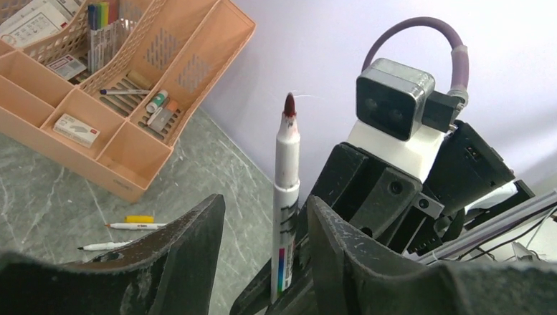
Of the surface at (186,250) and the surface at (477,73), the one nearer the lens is the surface at (186,250).
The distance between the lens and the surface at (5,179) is 39.1 centimetres.
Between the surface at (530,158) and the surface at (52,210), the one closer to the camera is the surface at (52,210).
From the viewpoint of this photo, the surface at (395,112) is 18.8 centimetres away.
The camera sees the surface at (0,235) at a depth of 35.1 centimetres.
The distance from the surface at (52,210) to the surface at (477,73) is 82.3 centimetres.
